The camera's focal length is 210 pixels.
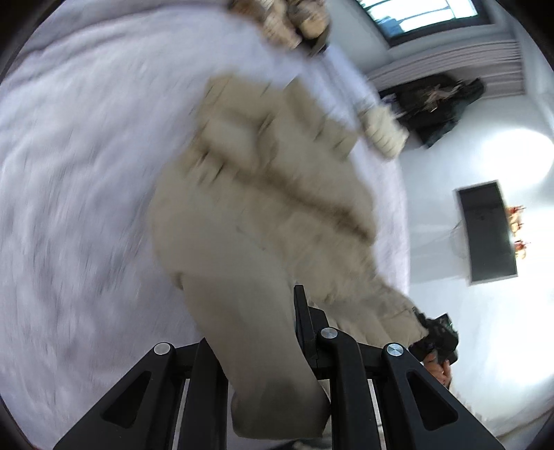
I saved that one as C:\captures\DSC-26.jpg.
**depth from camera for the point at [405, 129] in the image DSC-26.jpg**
1.566 m.

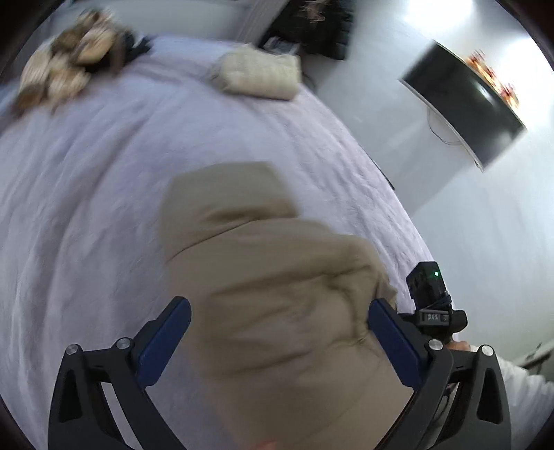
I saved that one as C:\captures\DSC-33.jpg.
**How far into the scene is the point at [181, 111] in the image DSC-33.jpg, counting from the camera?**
0.372 m.

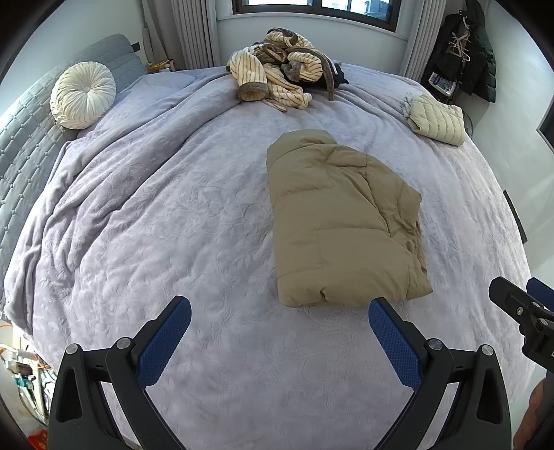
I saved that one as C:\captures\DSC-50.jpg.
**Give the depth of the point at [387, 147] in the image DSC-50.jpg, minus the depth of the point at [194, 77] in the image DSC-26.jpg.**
0.283 m.

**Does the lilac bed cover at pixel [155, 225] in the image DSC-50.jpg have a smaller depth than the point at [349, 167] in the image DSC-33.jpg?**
Yes.

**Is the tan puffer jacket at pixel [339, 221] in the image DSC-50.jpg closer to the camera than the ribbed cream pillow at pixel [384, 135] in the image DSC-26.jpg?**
Yes.

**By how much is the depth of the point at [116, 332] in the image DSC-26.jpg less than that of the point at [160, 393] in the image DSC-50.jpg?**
0.099 m.

